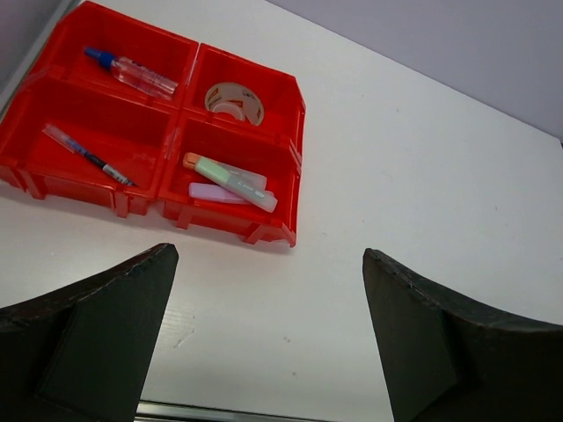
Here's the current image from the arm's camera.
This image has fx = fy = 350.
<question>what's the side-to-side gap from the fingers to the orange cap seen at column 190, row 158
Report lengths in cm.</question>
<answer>11.5 cm to the left or so.</answer>
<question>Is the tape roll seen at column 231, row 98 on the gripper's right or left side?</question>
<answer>My answer: left.</answer>
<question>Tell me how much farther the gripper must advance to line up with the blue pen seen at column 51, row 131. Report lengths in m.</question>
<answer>About 0.255 m along the axis.</answer>
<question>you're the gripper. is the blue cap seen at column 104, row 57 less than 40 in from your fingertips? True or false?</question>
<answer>True.</answer>
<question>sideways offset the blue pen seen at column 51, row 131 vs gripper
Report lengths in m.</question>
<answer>Something like 0.274 m to the left.</answer>
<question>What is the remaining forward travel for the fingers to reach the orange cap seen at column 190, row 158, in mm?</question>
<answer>About 259 mm along the axis.</answer>
